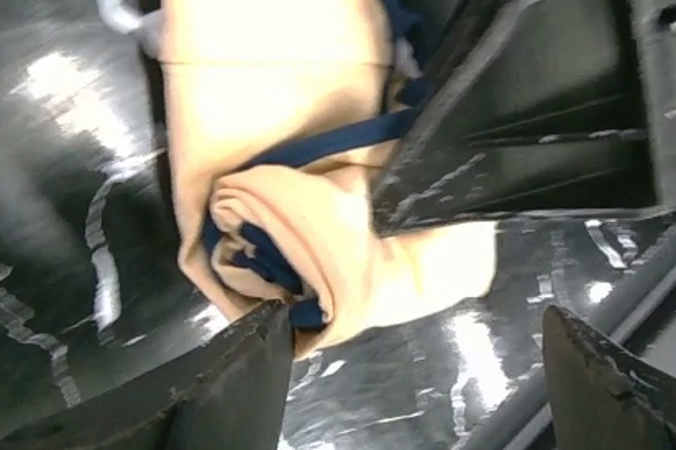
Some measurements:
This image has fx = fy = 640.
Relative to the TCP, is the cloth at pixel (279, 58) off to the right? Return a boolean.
false
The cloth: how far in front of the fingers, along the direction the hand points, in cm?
approximately 5 centimetres
